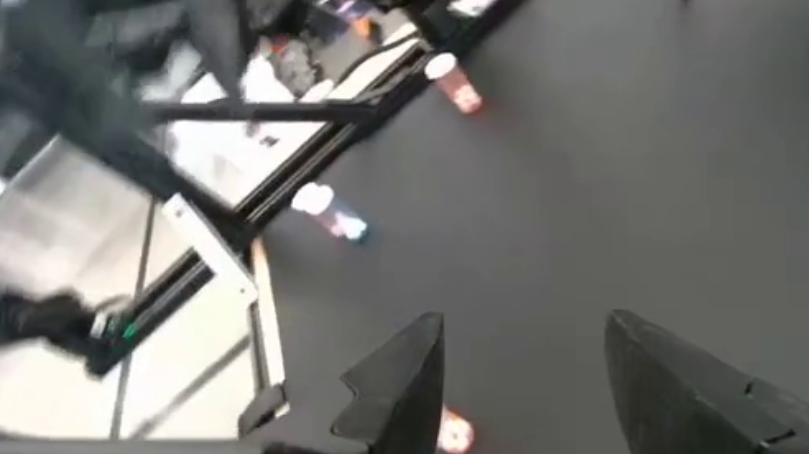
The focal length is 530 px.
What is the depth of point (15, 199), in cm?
522.1
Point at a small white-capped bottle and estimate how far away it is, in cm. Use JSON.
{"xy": [314, 201], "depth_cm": 50.7}
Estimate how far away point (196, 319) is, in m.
0.632
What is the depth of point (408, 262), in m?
0.475
